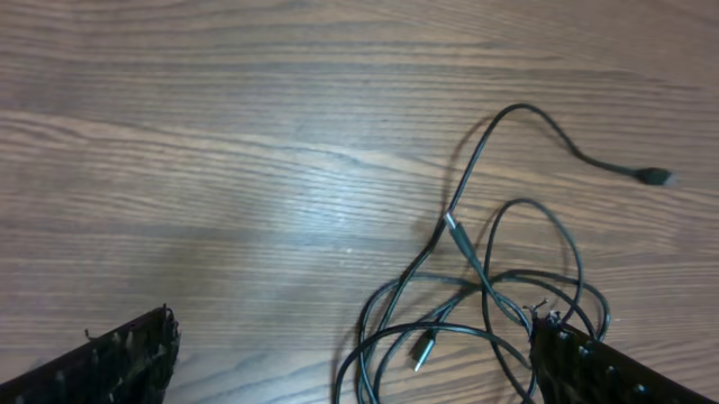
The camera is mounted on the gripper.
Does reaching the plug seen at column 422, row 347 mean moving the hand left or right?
right

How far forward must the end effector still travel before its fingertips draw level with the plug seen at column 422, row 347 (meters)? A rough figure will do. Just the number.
0.15

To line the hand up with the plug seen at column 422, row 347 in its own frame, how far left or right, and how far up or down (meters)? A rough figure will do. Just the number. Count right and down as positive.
[0.05, 0.17]

